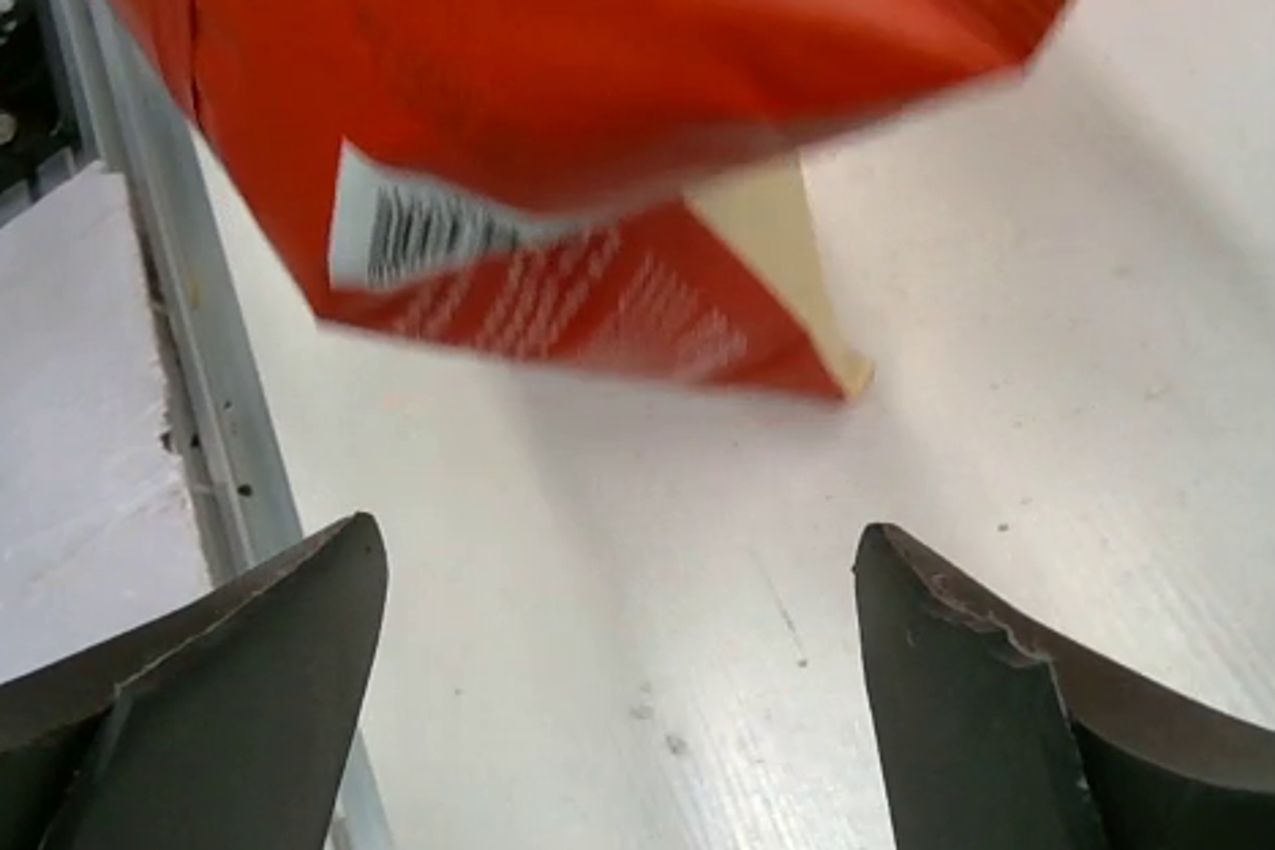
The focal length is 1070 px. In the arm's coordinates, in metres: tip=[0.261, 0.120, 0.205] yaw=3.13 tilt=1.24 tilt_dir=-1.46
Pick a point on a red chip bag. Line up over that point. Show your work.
Red chip bag: pixel (393, 102)
Where the gripper would land: (855, 680)
Offset right in the image ≈ -0.017 m
Offset up in the image ≈ 0.053 m
Image right, in the arm's axes = (cos(yaw), sin(yaw)) = (cos(3.13), sin(3.13)) = (-1.000, 0.012)
Image up, in the arm's axes = (-sin(yaw), cos(yaw)) = (-0.012, -1.000)
Move = offset right * image right + offset up * image up = -0.017 * (-1.000, 0.012) + 0.053 * (-0.012, -1.000) = (0.016, -0.053) m
Target = tip + move = (0.261, 0.120) + (0.016, -0.053) = (0.277, 0.067) m
Distance to move = sqrt(0.016^2 + (-0.053)^2) = 0.055 m
Lined up to begin with (within 0.02 m)? 0.055 >= 0.02, so no
